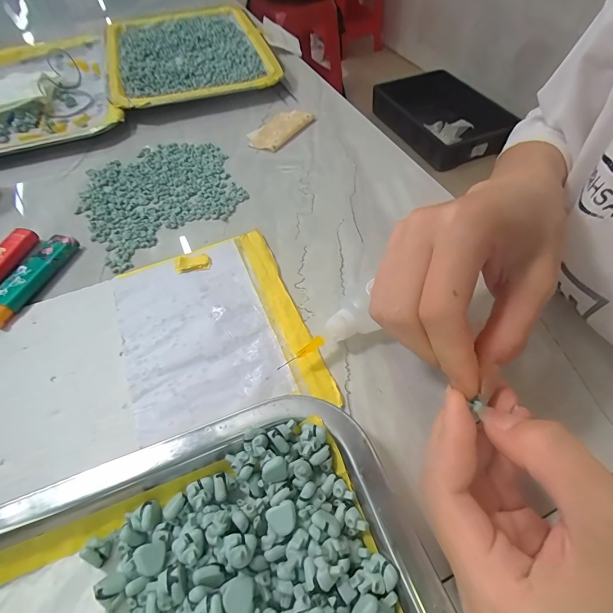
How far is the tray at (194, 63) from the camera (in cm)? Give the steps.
Edges: (106, 70), (268, 43)
Physical size ~ 21.2 cm
Size in pixels = sqrt((268 - 106)**2 + (70 - 43)**2) = 164 px
Focal length ~ 360 px
Depth = focal length * physical size / size in pixels = 360 * 21.2 / 164 = 46.5 cm
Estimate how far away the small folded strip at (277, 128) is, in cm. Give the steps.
Edges: (254, 147), (305, 112)
Physical size ~ 6.1 cm
Size in pixels = sqrt((305 - 254)**2 + (147 - 112)**2) = 62 px
Depth = focal length * physical size / size in pixels = 360 * 6.1 / 62 = 35.4 cm
